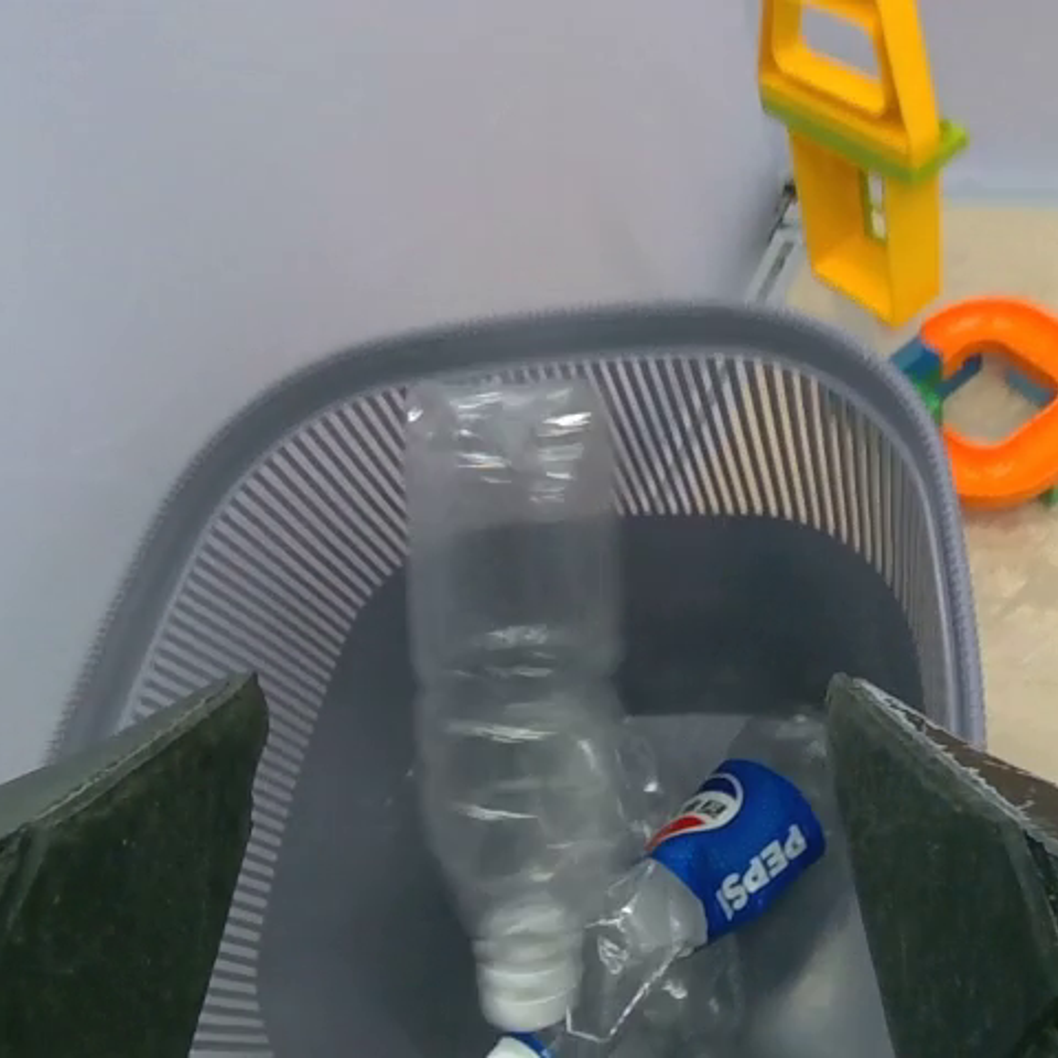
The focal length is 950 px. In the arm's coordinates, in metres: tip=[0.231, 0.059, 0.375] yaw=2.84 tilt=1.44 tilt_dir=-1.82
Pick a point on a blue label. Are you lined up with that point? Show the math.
Blue label: at (741, 838)
Going straight down, the gripper lands at: (824, 1006)
Gap right in the picture ≈ -0.017 m
Gap up in the picture ≈ 0.053 m
Picture right, in the arm's axes = (cos(yaw), sin(yaw)) = (cos(2.84), sin(2.84)) = (-0.955, 0.297)
Picture up, in the arm's axes = (-sin(yaw), cos(yaw)) = (-0.297, -0.955)
Move = gap right · picture right + gap up · picture up = -0.017 · (-0.955, 0.297) + 0.053 · (-0.297, -0.955) = (0.000, -0.056) m
Goal = tip + move = (0.231, 0.059) + (0.000, -0.056) = (0.231, 0.003) m
Distance to move = √(0.000² + (-0.056)²) = 0.056 m
Lined up (within 0.02 m)? 0.056 ≥ 0.02, so no
